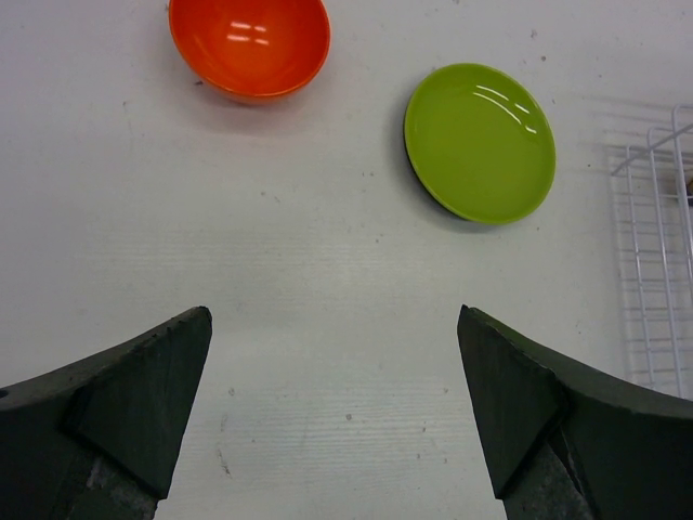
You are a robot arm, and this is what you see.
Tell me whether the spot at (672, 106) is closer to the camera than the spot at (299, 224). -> no
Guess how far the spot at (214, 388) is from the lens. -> about 30.9 cm
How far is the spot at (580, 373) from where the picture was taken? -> about 8.5 cm
